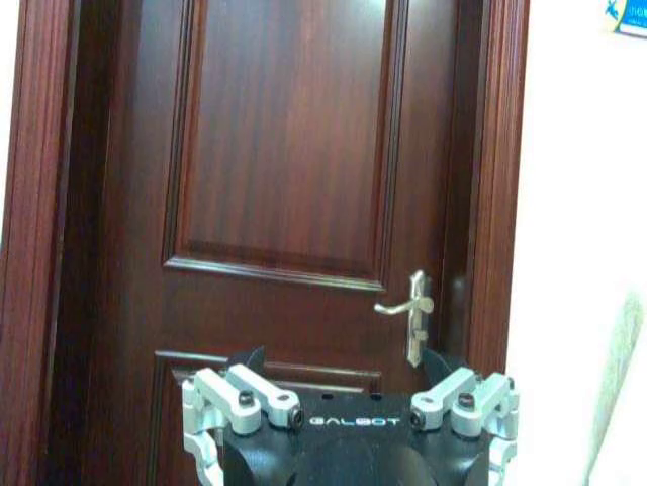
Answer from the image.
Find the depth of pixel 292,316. 650mm
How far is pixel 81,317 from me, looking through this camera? 574mm
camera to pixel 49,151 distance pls 508mm
